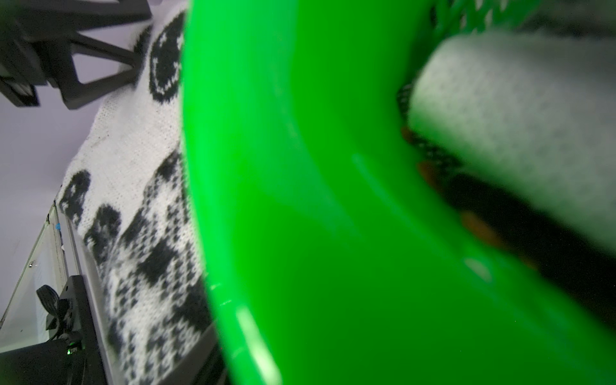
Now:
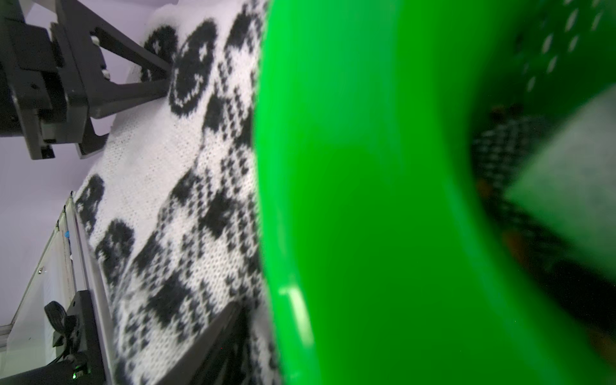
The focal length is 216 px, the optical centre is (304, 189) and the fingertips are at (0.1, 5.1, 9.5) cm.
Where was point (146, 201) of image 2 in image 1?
[131, 183]
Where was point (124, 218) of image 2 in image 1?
[111, 202]
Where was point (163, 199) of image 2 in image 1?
[148, 178]
